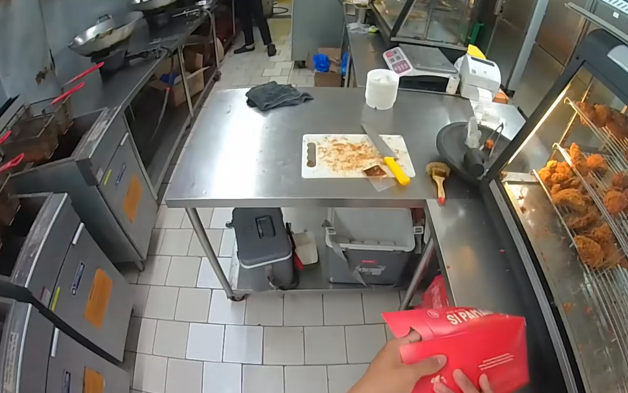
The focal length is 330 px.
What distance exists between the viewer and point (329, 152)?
1.033 metres

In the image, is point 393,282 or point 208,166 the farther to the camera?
point 393,282

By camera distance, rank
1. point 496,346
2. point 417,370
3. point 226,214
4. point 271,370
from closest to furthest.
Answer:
point 417,370
point 496,346
point 271,370
point 226,214

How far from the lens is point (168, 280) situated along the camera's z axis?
1515 millimetres

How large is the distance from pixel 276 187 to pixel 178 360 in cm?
96.0

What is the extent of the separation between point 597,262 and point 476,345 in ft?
1.583

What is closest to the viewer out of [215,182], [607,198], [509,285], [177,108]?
[607,198]

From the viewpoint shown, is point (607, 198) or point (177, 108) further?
point (177, 108)

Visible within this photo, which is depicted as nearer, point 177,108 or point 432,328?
point 432,328

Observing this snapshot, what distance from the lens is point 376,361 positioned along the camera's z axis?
33.1cm

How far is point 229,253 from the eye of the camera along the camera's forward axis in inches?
60.26

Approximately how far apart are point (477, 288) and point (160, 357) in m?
1.354

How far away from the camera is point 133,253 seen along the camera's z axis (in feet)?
4.554

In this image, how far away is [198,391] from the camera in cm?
115.9

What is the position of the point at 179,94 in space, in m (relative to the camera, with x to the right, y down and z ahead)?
(-0.956, -0.704, 2.054)

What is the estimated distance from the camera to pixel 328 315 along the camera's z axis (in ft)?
4.677

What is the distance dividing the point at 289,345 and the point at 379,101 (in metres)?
1.088

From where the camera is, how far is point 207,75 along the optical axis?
8.194 feet

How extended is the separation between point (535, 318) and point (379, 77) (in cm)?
96.7

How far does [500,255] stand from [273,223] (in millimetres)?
855

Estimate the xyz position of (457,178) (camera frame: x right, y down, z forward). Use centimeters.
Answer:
(43.7, -5.9, 93.0)

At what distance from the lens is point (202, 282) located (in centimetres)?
151.9

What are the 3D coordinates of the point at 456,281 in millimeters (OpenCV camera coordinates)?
(343, 208, 720)
